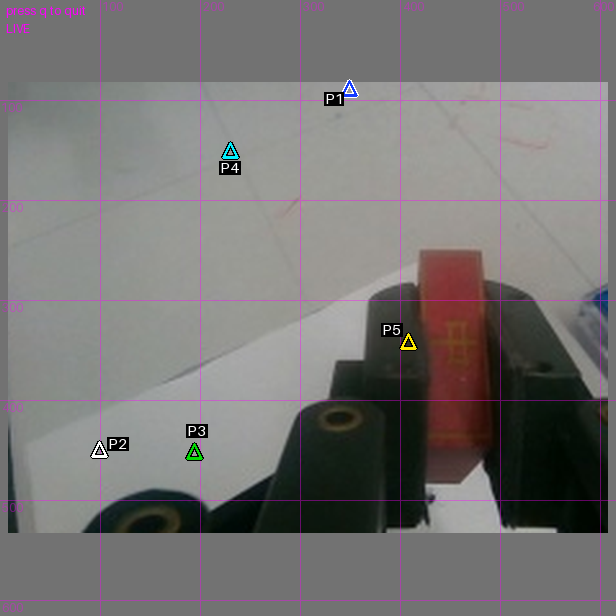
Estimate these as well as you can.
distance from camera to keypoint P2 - 0.191 m
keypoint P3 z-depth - 0.184 m
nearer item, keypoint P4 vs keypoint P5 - keypoint P5
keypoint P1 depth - 0.264 m
